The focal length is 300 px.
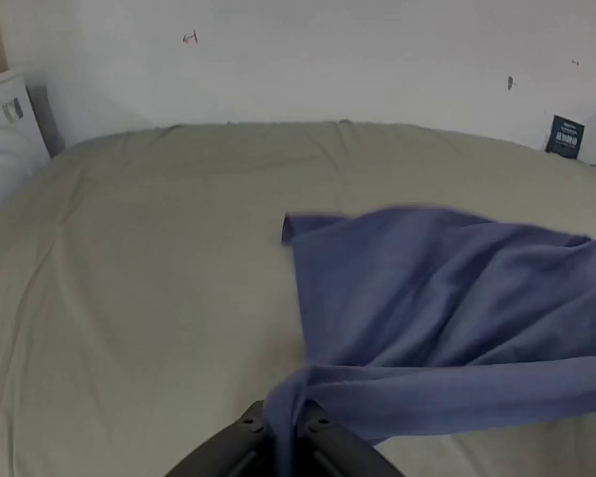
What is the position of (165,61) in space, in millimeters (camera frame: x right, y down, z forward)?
(-406, -572, 806)

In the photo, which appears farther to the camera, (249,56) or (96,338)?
(249,56)

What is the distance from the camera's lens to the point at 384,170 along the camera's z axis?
536mm

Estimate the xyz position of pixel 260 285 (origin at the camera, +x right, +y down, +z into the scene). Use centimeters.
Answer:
(-3.9, 4.8, 31.0)

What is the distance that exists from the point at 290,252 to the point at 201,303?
0.390 feet

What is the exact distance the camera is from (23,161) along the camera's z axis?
72.8 cm

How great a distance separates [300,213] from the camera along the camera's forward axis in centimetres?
41.5

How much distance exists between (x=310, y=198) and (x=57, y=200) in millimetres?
508

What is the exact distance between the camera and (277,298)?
0.970 ft

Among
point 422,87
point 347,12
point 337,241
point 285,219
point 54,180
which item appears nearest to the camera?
point 337,241

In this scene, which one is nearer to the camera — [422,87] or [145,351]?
[145,351]

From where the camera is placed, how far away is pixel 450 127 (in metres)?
0.881

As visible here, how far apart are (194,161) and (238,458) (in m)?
0.592

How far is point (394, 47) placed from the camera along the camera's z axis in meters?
0.758

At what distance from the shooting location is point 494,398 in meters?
0.132

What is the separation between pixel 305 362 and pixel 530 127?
1.129 meters

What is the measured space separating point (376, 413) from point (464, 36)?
3.332ft

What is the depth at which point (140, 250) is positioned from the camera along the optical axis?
14.06 inches

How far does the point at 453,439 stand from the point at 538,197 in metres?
0.532

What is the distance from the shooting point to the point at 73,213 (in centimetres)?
44.3

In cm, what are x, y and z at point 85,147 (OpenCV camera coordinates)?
(-64.6, -30.0, 76.7)

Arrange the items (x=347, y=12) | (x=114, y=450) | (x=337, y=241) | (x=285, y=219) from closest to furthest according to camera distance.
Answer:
1. (x=114, y=450)
2. (x=337, y=241)
3. (x=285, y=219)
4. (x=347, y=12)

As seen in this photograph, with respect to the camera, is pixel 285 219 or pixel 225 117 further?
pixel 225 117
